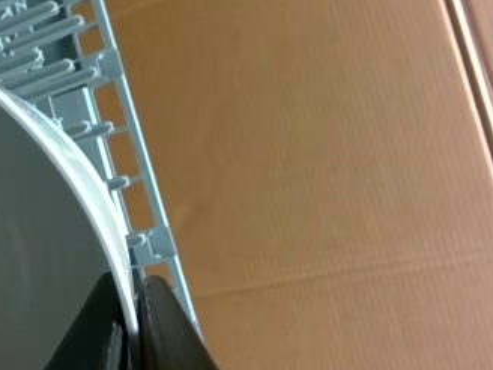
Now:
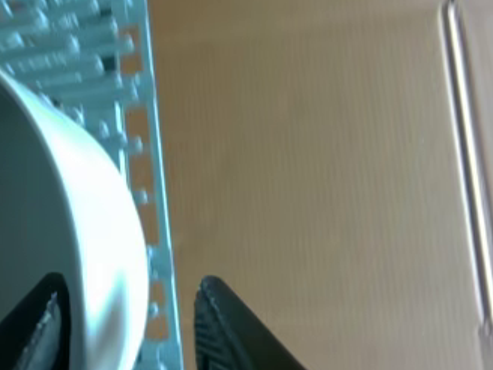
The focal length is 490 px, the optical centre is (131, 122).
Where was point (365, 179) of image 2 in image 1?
[365, 111]
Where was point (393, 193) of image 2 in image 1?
[396, 119]
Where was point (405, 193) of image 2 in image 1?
[409, 117]
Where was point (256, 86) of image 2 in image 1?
[232, 35]
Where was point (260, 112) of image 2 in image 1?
[241, 61]
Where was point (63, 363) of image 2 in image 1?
on the gripper
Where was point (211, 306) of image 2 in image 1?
on the gripper
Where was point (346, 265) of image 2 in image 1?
[360, 204]
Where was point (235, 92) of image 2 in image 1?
[211, 45]
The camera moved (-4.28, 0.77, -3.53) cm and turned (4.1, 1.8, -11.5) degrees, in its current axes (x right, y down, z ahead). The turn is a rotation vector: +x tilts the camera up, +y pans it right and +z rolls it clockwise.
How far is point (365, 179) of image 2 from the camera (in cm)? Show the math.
Same point in image 1: (365, 111)
Lens distortion: small
Corrected for the turn = (365, 111) rotated by (-4.1, -1.8, 11.5) degrees = (341, 191)
Parallax in x = 341 - 365 = -24 px
Pixels from centre = 341 - 131 = 210 px
Depth = (focal length * move right - pixels from centre * move ahead) / parallax = (490 * (-4.28) - 210 * (-3.53)) / (-24) = (-2097.2 - (-741.3)) / (-24) = -1355.9 / (-24) = 56.5 cm
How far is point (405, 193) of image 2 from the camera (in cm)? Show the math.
Same point in image 1: (409, 117)
Lens distortion: small
Corrected for the turn = (409, 117) rotated by (-4.1, -1.8, 11.5) degrees = (383, 205)
Parallax in x = 383 - 405 = -22 px
Pixels from centre = 383 - 131 = 252 px
Depth = (focal length * move right - pixels from centre * move ahead) / parallax = (490 * (-4.28) - 252 * (-3.53)) / (-22) = (-2097.2 - (-889.56)) / (-22) = -1207.64 / (-22) = 54.9 cm
